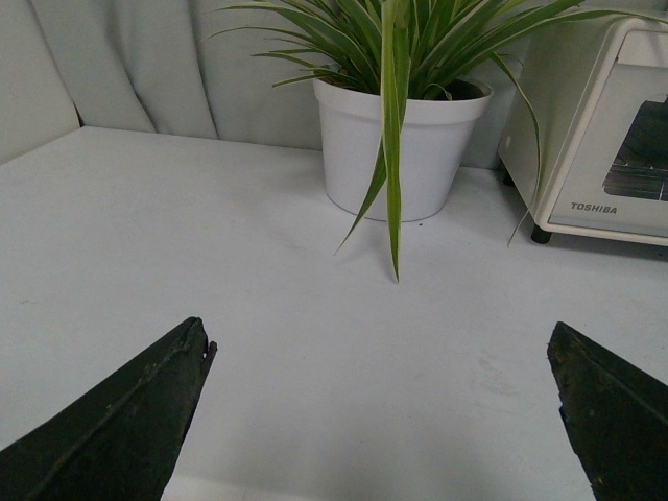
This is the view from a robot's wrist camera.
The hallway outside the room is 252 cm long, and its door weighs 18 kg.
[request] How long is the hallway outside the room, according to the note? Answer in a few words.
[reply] 252 cm
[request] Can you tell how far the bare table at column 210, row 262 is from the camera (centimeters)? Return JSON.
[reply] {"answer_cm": 36.7}
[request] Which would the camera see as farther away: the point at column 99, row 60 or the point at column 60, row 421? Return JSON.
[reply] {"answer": "point at column 99, row 60"}
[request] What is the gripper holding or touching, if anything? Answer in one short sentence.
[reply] The gripper isn't holding or touching anything.
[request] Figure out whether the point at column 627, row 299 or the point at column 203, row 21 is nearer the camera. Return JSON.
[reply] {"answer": "point at column 627, row 299"}
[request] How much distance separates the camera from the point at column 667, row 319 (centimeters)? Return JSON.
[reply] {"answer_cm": 33.6}
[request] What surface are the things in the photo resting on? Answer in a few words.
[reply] A plain white tabletop
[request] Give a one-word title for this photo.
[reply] Houseplant
